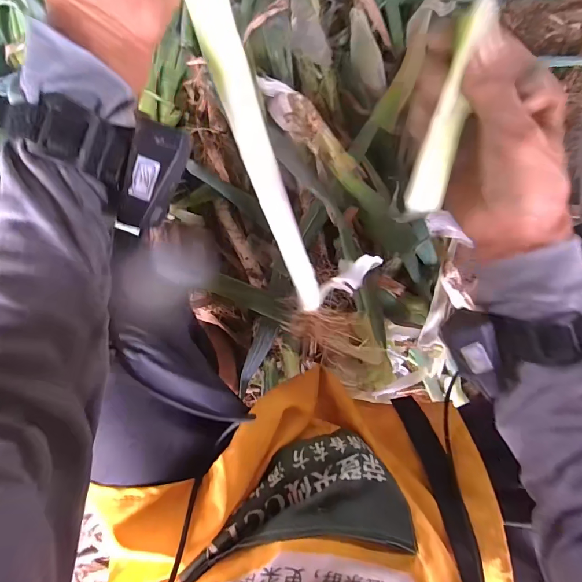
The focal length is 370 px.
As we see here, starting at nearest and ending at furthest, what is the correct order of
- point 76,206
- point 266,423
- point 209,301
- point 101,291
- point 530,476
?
point 76,206, point 101,291, point 530,476, point 266,423, point 209,301

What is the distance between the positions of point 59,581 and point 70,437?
7.6 cm

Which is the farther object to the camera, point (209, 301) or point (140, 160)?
point (209, 301)

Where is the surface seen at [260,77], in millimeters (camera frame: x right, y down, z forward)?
(-53, -366, 623)

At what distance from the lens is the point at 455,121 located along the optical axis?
0.769 ft

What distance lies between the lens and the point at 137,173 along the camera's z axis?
231 millimetres

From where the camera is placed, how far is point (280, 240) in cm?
38.6

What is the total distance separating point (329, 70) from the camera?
0.71 metres

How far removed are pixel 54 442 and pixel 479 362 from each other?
0.29m

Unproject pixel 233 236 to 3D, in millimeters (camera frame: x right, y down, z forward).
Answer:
(-103, -97, 657)

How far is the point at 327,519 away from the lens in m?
0.34

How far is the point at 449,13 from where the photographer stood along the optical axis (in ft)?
2.42

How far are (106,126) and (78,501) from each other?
23.5cm

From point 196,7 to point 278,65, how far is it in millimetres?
448

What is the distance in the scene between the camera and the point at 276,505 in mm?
360

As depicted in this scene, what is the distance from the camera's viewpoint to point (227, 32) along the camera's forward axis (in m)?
0.25

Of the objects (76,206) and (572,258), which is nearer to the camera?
(76,206)

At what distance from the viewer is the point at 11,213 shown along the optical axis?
0.674ft

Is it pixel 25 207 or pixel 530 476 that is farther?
pixel 530 476

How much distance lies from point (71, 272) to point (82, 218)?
35 mm

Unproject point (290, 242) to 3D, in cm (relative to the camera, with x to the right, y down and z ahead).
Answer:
(-0.1, -5.1, 39.2)

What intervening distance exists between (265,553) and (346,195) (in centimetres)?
52.0

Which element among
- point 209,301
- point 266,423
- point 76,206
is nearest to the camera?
point 76,206
